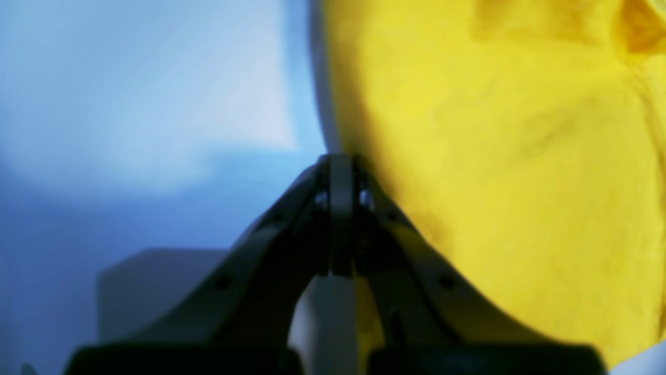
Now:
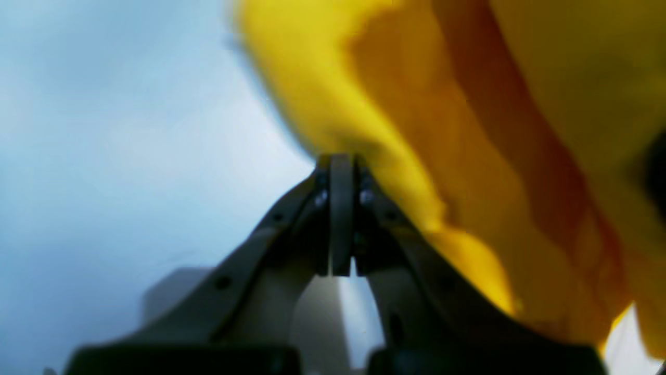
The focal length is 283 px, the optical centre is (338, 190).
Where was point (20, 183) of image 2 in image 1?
[229, 28]
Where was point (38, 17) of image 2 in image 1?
out of view
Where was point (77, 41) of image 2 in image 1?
out of view
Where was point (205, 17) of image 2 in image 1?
out of view
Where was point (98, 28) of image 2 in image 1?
out of view
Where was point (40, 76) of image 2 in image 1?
out of view
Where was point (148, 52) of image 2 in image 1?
out of view
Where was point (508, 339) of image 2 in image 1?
on the gripper
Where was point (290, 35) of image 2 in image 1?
out of view
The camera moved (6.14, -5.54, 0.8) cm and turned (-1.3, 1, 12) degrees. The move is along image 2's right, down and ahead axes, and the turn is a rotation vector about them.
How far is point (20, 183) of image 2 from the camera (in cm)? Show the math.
Same point in image 1: (229, 28)
Lens distortion: too large to triangulate
Depth by eye ≈ 10.5 cm
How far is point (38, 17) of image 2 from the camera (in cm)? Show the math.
Same point in image 1: out of view, so can't triangulate
Depth by eye ≈ 10.8 cm
